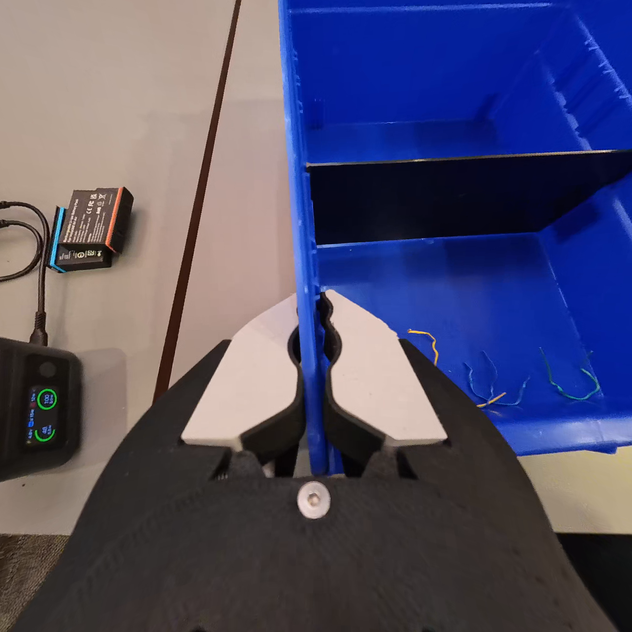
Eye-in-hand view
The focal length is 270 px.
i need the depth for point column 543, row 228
20.6 cm

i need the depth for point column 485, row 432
6.5 cm

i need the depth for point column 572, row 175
15.5 cm

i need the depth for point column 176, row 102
27.4 cm

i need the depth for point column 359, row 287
20.0 cm

